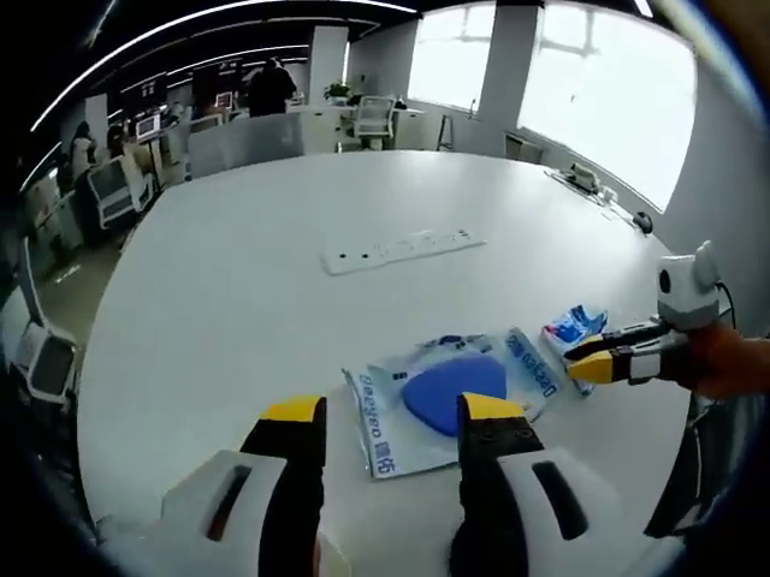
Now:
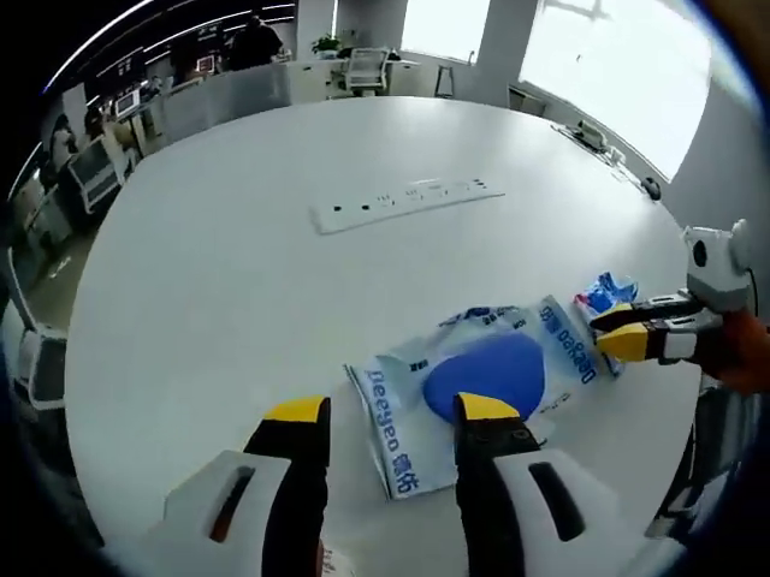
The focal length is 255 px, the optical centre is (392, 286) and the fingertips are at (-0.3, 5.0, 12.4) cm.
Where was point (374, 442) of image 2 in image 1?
[361, 430]
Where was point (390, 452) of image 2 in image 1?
[373, 438]
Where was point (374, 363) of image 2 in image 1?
[365, 370]
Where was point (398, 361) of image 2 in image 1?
[384, 371]
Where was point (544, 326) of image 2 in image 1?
[509, 351]
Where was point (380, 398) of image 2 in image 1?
[368, 396]
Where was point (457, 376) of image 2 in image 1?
[430, 387]
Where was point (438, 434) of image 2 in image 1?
[413, 429]
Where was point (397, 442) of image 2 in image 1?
[379, 432]
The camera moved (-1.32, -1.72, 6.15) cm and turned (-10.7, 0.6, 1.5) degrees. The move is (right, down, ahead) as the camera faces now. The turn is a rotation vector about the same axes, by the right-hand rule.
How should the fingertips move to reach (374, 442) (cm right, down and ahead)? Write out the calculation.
In image 1: (361, 430)
Lens distortion: large, but it has little effect on this depth
With the camera's turn undone = (361, 430) rotated by (10.7, -0.6, -1.5) degrees = (364, 373)
Parallax in y = 373 - 442 = -69 px
Pixels from centre = 373 - 286 = 87 px
Depth = (focal length * move down - pixels from centre * move ahead) / parallax = (255 * (-1.72) - 87 * 6.15) / (-69) = (-438.6 - 535.05) / (-69) = -973.65 / (-69) = 14.1 cm
Right of the camera ≈ -1.1 cm
Down from the camera ≈ 10.1 cm
Offset = (right, down, depth) - fingertips = (-1.1, 10.1, 14.1) - (-0.3, 5.0, 12.4) = (-0.8, 5.1, 1.7) cm
If I closed now, would that point be between the fingertips? no
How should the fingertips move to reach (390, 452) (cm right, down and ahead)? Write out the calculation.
In image 1: (373, 438)
Lens distortion: large, but it has little effect on this depth
With the camera's turn undone = (373, 438) rotated by (10.7, -0.6, -1.5) degrees = (375, 380)
Parallax in y = 380 - 452 = -72 px
Pixels from centre = 380 - 286 = 94 px
Depth = (focal length * move down - pixels from centre * move ahead) / parallax = (255 * (-1.72) - 94 * 6.15) / (-72) = (-438.6 - 578.1) / (-72) = -1016.7 / (-72) = 14.1 cm
Right of the camera ≈ -0.1 cm
Down from the camera ≈ 10.9 cm
Offset = (right, down, depth) - fingertips = (-0.1, 10.9, 14.1) - (-0.3, 5.0, 12.4) = (0.2, 5.9, 1.7) cm
If I closed now, would that point be between the fingertips? no
